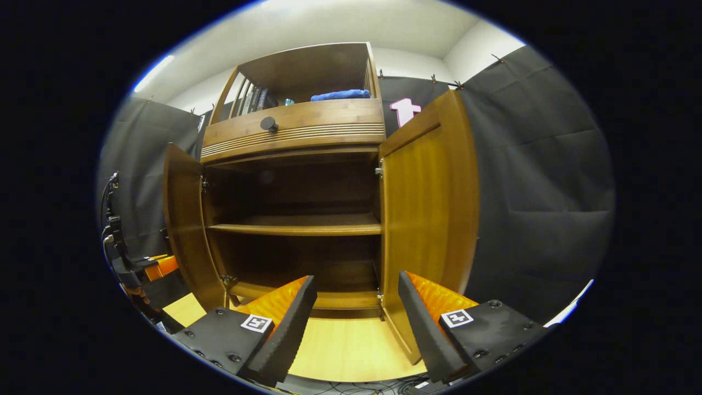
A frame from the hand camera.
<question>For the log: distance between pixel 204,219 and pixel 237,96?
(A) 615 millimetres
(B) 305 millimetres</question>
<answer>(A) 615 millimetres</answer>
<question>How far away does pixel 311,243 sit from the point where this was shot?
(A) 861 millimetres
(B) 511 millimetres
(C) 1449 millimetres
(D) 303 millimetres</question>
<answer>(A) 861 millimetres</answer>
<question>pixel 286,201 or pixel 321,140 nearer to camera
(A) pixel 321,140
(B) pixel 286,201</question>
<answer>(A) pixel 321,140</answer>
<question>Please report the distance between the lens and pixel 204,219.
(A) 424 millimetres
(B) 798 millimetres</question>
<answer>(A) 424 millimetres</answer>
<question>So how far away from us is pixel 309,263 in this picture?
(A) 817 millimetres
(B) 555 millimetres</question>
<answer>(A) 817 millimetres</answer>
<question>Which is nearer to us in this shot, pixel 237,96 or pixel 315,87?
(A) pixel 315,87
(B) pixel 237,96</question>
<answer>(B) pixel 237,96</answer>
